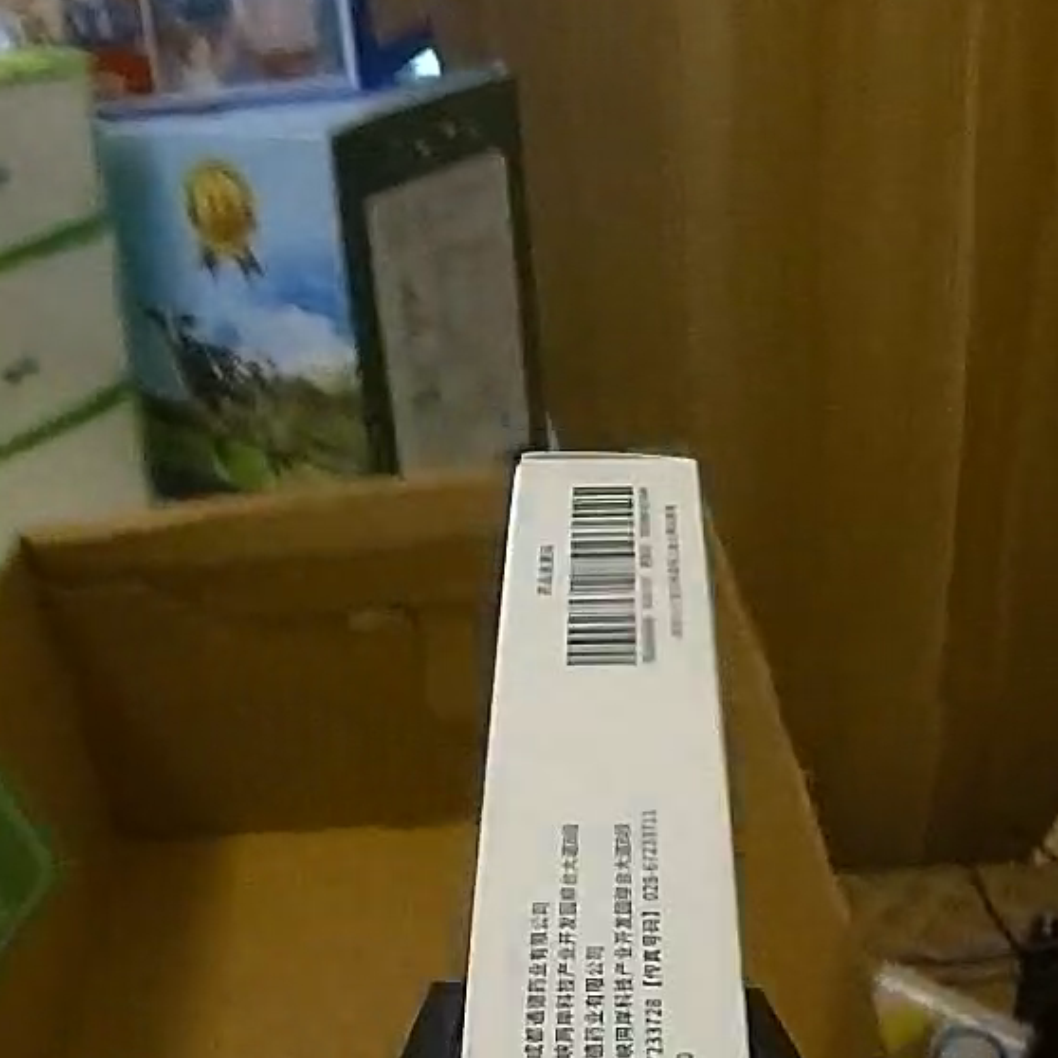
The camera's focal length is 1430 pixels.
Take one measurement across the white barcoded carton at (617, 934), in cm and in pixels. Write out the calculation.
Physical span ≈ 2.2 cm
Edge pixels: (473, 934), (738, 934)
Apparent span = 738 − 473 = 265 px
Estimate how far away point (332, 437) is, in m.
0.628
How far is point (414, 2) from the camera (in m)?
0.623
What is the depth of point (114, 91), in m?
0.611
